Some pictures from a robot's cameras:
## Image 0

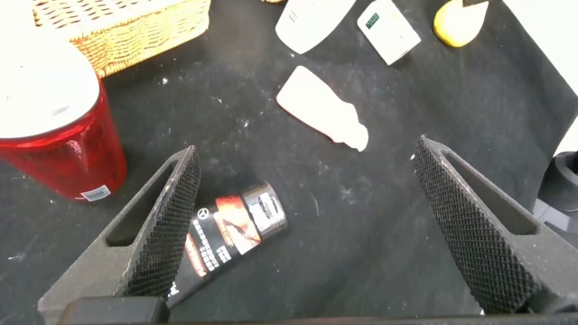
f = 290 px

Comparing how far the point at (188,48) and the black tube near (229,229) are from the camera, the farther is the point at (188,48).
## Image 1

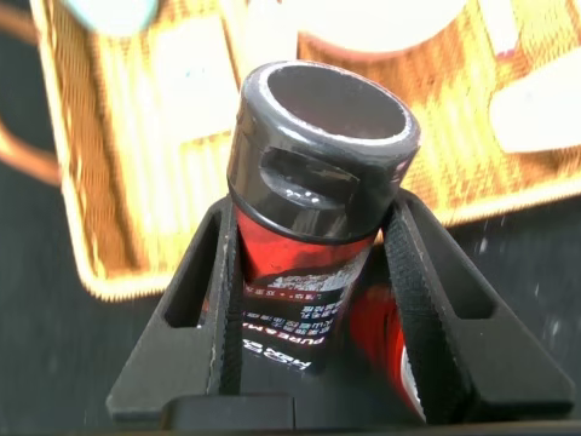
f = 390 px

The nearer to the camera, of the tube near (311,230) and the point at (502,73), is the tube near (311,230).
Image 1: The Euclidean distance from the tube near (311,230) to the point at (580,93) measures 27.0cm.
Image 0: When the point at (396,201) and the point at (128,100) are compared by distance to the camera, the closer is the point at (128,100).
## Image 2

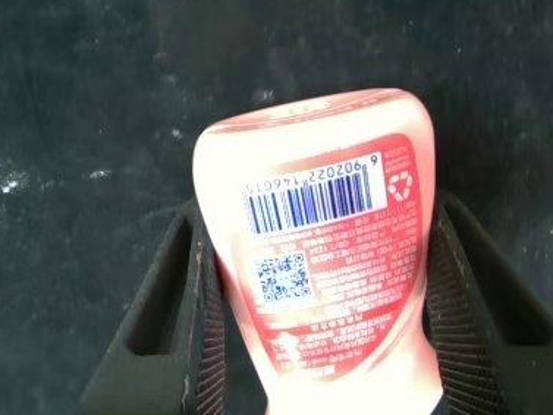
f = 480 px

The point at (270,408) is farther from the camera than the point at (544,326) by 3.9cm.
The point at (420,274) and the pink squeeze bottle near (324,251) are 2.6cm apart.
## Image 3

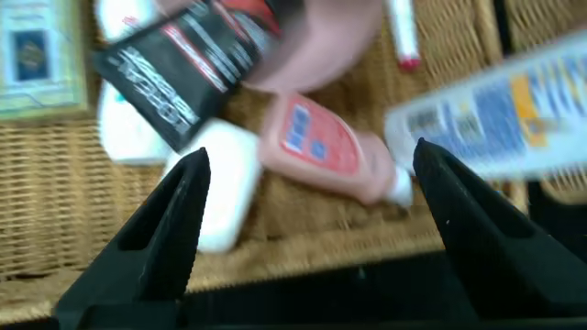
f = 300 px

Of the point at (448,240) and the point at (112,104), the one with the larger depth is the point at (112,104).
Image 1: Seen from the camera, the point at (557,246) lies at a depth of 34.5cm.
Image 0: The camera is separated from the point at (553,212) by 49.1cm.
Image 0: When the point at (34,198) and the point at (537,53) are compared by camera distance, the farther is the point at (537,53).
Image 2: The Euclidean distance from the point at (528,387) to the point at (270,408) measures 6.7cm.
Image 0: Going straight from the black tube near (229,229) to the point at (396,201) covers 21.7cm.
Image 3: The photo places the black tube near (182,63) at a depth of 18.2cm.
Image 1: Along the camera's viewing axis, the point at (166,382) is 6.9cm out.
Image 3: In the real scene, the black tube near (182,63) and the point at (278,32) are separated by 6.3cm, point to point.
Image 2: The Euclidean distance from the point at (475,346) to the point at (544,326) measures 1.2cm.
